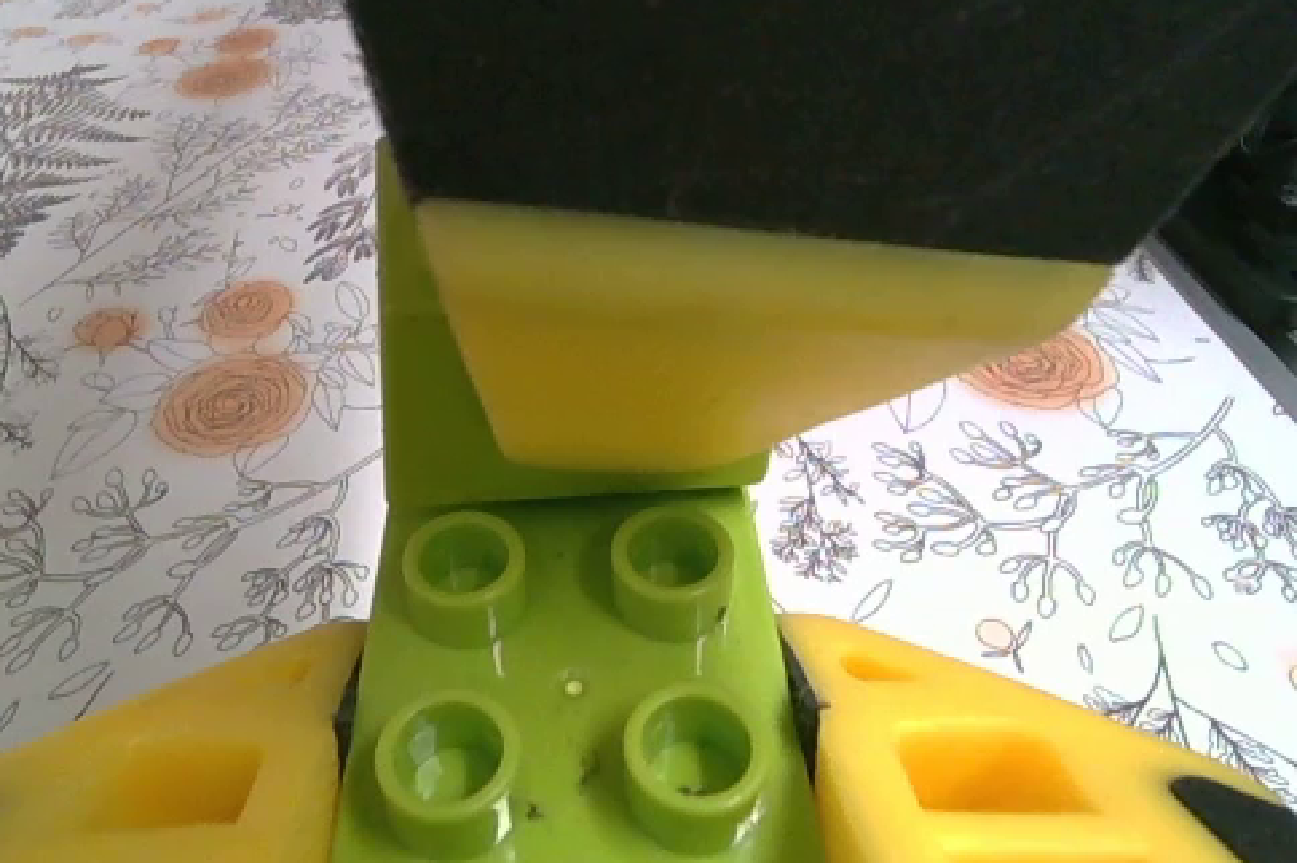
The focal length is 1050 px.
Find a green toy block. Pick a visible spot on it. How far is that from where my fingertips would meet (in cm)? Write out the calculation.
Where the fingertips would meet: pixel (575, 676), depth ≈ 9.4 cm
Green toy block: pixel (580, 759), depth ≈ 6.8 cm
Forward = object depth − fingertip depth = 6.8 − 9.4 = -2.6 cm
Right of the fingertips ≈ 0.0 cm
Down from the fingertips ≈ -0.4 cm
Total distance = √(forward² + right² + down²) = √((-2.6)² + 0.0² + (-0.4)²) = 2.6 cm
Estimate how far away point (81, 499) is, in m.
0.241
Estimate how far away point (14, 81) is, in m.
0.450
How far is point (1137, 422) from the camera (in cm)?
24.3
